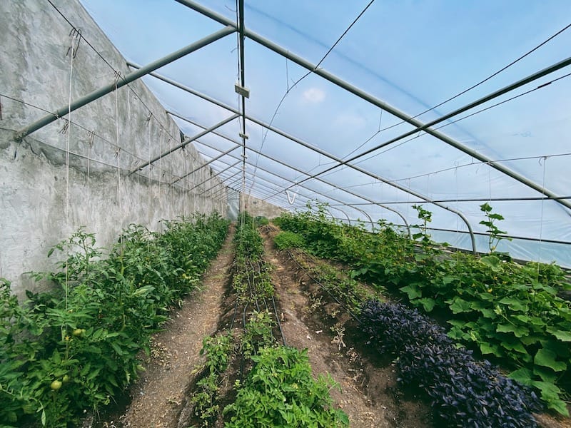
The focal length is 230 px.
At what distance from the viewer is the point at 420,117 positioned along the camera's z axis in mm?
3670

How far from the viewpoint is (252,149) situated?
7.68 metres

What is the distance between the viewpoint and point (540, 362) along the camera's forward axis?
2043mm

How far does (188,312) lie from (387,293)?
11.2ft

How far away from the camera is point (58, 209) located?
2.47 metres

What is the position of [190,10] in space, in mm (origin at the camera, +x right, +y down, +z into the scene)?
(-1189, -2544, 2891)

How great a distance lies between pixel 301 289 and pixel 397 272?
1.91 meters

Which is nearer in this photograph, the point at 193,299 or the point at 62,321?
the point at 62,321

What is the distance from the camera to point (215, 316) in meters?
3.93

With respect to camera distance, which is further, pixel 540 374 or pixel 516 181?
pixel 516 181

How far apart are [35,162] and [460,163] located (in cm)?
636

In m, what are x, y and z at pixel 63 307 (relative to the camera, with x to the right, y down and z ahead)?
(-1.77, 0.74, 1.84)

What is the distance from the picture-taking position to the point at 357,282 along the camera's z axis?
4328 millimetres

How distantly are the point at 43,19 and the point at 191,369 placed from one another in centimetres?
395

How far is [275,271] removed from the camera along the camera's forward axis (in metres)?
6.21

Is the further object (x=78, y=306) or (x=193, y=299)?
(x=193, y=299)

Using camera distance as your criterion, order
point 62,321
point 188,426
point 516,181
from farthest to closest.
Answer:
point 516,181 > point 188,426 > point 62,321

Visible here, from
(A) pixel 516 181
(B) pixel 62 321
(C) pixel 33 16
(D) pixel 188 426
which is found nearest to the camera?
(B) pixel 62 321

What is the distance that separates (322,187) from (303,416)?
9042 millimetres

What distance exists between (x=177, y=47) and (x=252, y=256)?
16.3 feet

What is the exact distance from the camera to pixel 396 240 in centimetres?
495

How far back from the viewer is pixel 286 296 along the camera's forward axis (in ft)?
14.8

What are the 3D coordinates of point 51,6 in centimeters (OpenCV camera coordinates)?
(-243, -216, 241)
